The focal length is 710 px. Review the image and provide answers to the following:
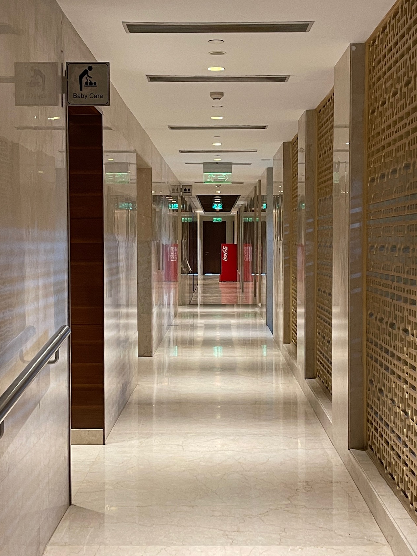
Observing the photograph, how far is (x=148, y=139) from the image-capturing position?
10298 millimetres

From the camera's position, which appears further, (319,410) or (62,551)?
(319,410)

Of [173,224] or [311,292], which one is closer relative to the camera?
[311,292]

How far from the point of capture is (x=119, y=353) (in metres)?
7.17

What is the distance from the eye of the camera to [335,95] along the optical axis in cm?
611

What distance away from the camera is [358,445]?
5524 mm

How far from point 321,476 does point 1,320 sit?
10.2ft

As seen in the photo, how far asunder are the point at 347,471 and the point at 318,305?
10.1 ft

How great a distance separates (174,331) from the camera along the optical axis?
14253mm

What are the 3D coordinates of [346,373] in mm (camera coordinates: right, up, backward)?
(1089, -755, -5607)

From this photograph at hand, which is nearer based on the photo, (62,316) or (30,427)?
(30,427)

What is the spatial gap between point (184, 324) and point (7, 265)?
12.3 m

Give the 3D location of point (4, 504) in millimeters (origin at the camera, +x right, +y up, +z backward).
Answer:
(-933, -1038, -3246)

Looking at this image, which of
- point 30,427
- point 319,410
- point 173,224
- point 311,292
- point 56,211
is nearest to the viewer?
point 30,427

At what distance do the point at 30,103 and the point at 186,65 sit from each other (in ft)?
8.64

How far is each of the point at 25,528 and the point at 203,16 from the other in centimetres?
343

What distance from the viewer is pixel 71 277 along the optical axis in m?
6.15

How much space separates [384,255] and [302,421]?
9.14 feet

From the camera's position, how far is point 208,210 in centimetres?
3926

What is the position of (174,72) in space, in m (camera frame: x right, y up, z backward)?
(-0.30, 1.85, -6.35)

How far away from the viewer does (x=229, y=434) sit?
6.62m

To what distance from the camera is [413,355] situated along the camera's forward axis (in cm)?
410

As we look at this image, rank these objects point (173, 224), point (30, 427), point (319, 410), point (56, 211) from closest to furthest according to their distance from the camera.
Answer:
point (30, 427) < point (56, 211) < point (319, 410) < point (173, 224)
